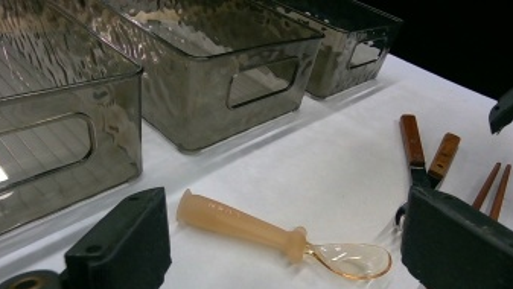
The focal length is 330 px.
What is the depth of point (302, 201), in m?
0.239
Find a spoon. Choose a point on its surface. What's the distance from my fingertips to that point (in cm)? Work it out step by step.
Where the fingertips would meet: at (288, 204), depth: about 11.4 cm
Spoon: at (360, 262), depth: about 20.7 cm
Forward = object depth - fingertip depth = 20.7 - 11.4 = 9.3 cm
Right of the fingertips: about 5.3 cm
Down from the fingertips: about 4.2 cm
Distance = sqrt(forward^2 + right^2 + down^2) = sqrt(9.3^2 + 5.3^2 + 4.2^2) = 11.5 cm
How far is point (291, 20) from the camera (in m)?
0.310
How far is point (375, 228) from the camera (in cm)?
23.3
